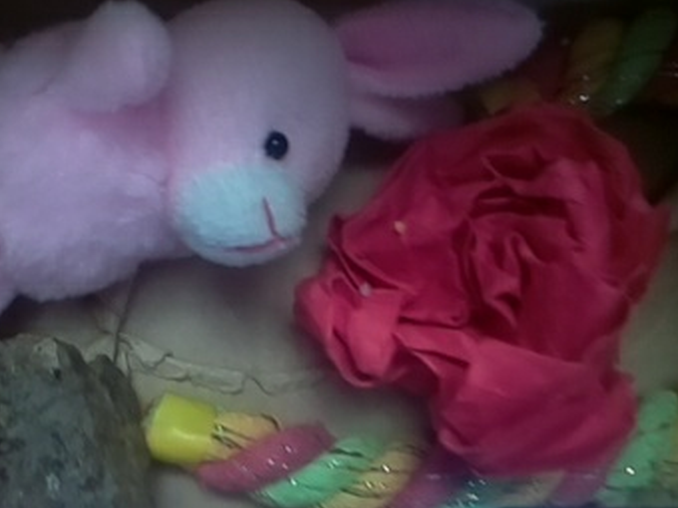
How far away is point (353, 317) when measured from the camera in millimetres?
105

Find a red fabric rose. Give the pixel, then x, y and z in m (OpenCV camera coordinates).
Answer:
(493, 293), at (0.023, 0.006, 0.105)

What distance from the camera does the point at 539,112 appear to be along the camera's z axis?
0.116 m

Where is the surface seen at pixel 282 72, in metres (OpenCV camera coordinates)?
(-0.008, -0.026, 0.096)

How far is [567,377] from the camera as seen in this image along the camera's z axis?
92 mm

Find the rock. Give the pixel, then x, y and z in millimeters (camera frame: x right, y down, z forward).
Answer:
[46,459], at (-41, 29, 87)

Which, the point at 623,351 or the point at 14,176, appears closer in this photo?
the point at 14,176

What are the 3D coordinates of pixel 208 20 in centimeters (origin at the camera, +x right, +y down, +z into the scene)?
(-1.8, -3.3, 9.5)

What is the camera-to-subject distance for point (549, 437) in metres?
0.105

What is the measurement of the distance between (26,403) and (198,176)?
41mm

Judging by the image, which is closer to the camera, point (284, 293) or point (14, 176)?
point (14, 176)

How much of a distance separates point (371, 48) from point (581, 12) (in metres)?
0.050

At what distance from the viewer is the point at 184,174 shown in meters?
0.090

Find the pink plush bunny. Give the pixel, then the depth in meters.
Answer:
[122, 152], 0.088 meters

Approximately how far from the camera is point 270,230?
0.298 feet

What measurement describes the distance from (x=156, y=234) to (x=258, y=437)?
0.042 metres

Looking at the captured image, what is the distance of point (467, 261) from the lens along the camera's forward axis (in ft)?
0.374

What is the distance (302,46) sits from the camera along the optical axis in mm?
99
